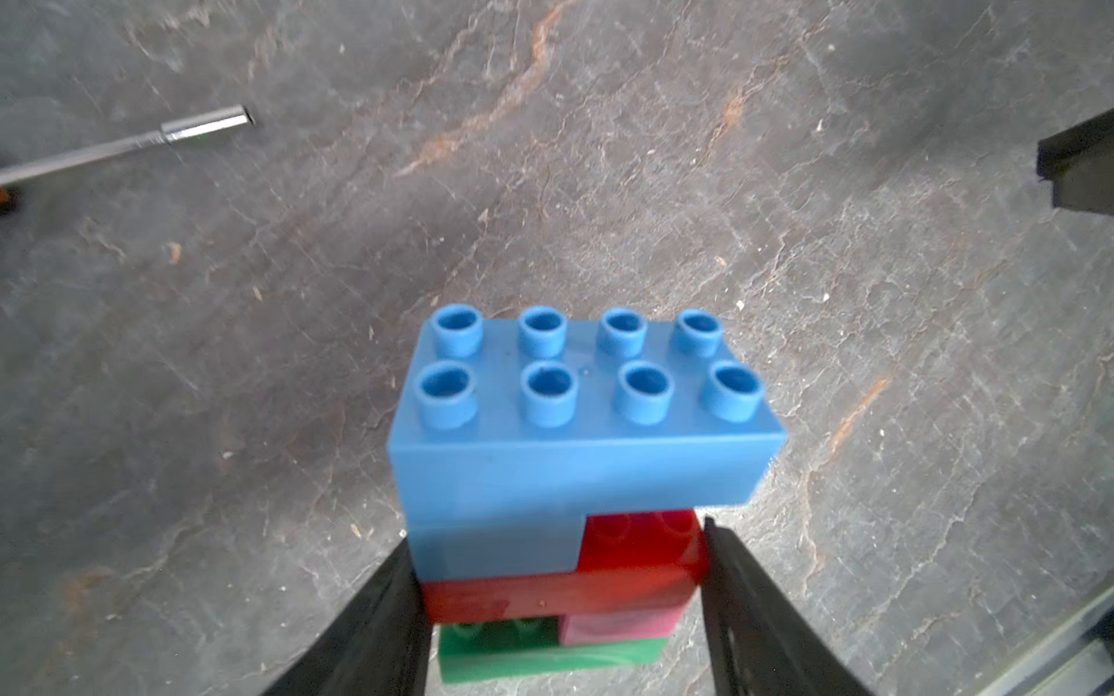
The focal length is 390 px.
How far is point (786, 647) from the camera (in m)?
0.06
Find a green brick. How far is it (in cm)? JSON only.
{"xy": [505, 648], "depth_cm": 9.3}
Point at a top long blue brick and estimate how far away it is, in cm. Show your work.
Position in the image: (554, 416)
Endpoints: (395, 416), (768, 406)
Size in pixels = √((768 − 395)² + (416 − 406)²) = 373 px
Actual size ≈ 6.4 cm
Distance from the camera = focal length × actual size / size in pixels = 390 × 6.4 / 373 = 6.7 cm
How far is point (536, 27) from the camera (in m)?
0.21
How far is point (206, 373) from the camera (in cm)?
17.6
